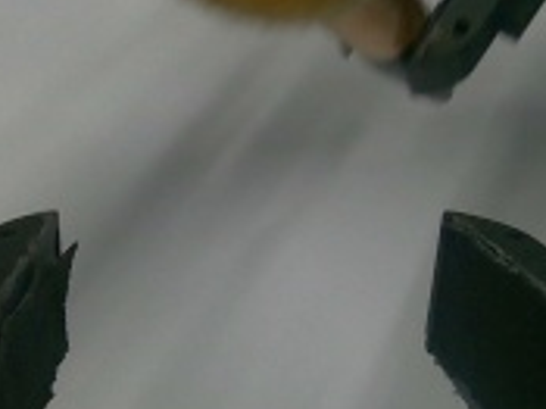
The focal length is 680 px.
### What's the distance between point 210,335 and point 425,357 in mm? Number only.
72

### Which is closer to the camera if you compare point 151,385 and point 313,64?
point 151,385

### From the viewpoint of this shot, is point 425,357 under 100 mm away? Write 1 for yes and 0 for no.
0

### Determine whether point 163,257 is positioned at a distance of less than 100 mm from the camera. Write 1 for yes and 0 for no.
0

